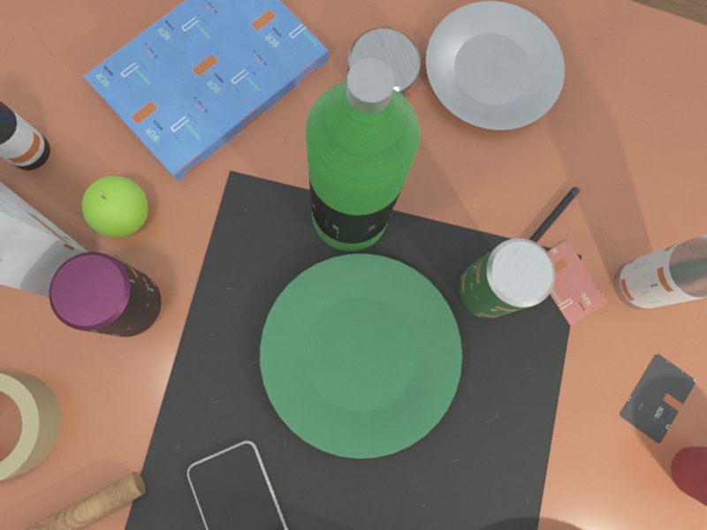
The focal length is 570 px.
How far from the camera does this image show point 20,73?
67.5 cm

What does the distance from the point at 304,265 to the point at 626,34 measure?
50.6 cm

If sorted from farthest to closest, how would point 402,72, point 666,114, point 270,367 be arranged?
1. point 666,114
2. point 402,72
3. point 270,367

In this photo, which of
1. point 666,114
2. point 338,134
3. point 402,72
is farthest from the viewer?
point 666,114

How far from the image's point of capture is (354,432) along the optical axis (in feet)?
1.984

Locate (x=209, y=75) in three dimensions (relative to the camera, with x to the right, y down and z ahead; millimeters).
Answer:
(-169, -221, 662)

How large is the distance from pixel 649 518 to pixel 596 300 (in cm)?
24.0

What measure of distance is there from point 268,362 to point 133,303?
15.3 centimetres

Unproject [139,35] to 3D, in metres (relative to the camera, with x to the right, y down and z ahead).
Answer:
(-0.252, -0.269, 0.667)

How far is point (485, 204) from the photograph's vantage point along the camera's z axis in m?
0.672

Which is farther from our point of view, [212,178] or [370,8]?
[370,8]

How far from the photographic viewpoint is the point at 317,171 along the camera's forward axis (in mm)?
439

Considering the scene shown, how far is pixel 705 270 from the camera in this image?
51.7cm

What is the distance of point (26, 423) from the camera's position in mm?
558

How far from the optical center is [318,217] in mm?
576

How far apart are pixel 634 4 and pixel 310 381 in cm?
62.7

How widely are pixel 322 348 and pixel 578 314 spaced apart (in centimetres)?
29.6

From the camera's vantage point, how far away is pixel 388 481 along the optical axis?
608mm

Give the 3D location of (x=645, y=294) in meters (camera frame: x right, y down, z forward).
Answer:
(0.312, 0.032, 0.607)

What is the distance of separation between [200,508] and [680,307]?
1.907 ft

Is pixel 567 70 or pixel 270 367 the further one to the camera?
pixel 567 70

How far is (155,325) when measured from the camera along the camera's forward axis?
62.8 cm

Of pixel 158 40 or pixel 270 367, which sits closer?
pixel 270 367
